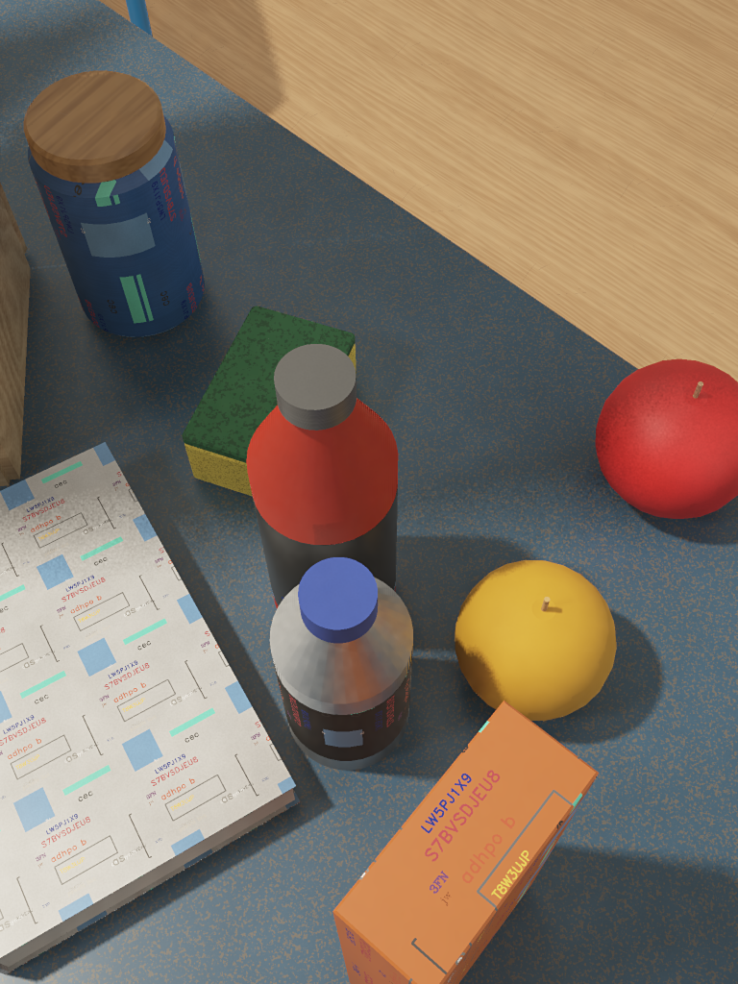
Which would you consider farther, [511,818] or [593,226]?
[593,226]

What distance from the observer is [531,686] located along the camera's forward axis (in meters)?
0.467

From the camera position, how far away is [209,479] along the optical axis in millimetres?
579

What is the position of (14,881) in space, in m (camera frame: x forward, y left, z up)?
(0.454, 0.149, -0.164)

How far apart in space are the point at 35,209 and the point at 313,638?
410 millimetres

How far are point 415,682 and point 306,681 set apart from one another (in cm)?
11.3

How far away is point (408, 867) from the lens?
0.311m

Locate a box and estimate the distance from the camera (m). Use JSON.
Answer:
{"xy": [462, 857], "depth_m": 0.313}

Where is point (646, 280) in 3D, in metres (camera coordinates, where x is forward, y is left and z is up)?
(1.821, -0.467, 0.357)

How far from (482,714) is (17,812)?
0.705 ft

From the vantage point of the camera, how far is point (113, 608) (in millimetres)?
517

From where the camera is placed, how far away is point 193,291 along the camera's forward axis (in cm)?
62.7

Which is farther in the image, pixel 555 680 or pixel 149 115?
pixel 149 115

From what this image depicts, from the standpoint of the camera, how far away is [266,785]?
47.3cm

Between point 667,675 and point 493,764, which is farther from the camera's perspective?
point 667,675

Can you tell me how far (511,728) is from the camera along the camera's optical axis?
0.332 m

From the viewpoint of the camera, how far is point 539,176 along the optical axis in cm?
194.8

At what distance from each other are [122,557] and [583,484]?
0.245 meters

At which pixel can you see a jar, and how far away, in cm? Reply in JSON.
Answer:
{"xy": [116, 201], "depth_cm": 53.8}
